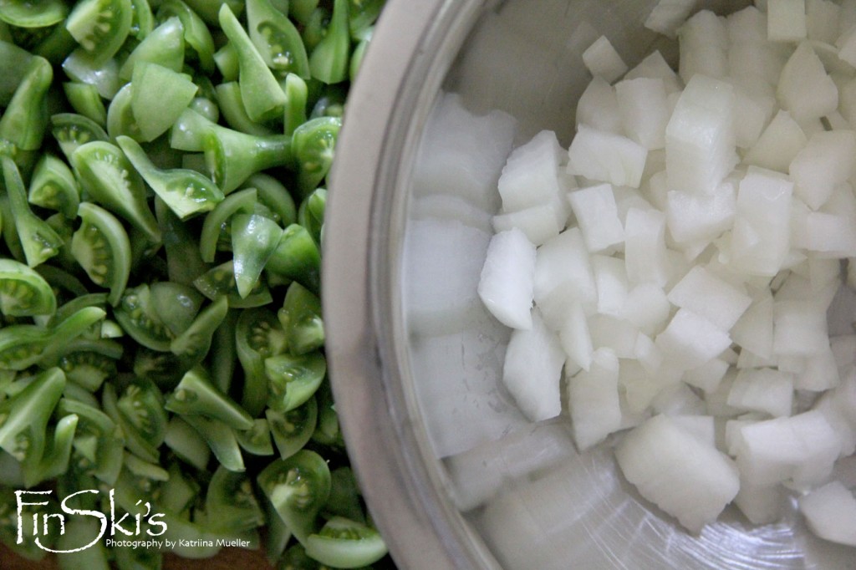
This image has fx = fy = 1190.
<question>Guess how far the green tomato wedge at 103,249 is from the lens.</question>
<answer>approximately 25.5cm</answer>
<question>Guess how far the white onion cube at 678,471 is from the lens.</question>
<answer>approximately 24.2cm</answer>
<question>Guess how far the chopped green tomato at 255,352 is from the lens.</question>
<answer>approximately 25.7cm</answer>
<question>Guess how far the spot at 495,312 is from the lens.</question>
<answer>approximately 23.3cm</answer>
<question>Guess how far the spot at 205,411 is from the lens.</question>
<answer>approximately 25.7cm</answer>
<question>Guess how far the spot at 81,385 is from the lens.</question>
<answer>approximately 26.2cm</answer>
